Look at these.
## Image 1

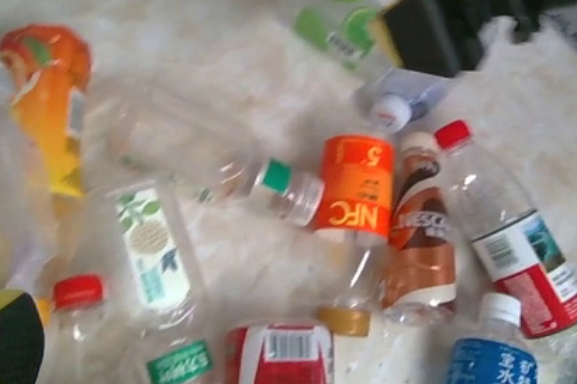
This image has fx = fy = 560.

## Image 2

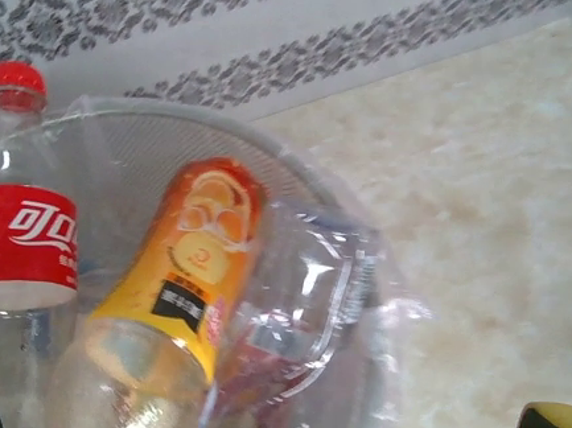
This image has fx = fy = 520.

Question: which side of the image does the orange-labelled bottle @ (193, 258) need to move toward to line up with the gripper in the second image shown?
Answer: Right.

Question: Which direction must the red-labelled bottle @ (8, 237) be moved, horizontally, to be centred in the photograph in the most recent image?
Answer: Right.

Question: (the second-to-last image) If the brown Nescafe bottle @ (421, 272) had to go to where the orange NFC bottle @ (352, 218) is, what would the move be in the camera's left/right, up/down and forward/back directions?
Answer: 5.2 centimetres to the left, 4.0 centimetres up, 0.0 centimetres forward.

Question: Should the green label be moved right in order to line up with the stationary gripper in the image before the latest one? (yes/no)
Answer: Yes.

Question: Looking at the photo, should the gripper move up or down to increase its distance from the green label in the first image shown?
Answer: Up.

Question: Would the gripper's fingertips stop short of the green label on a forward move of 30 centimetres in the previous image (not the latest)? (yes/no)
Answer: No.

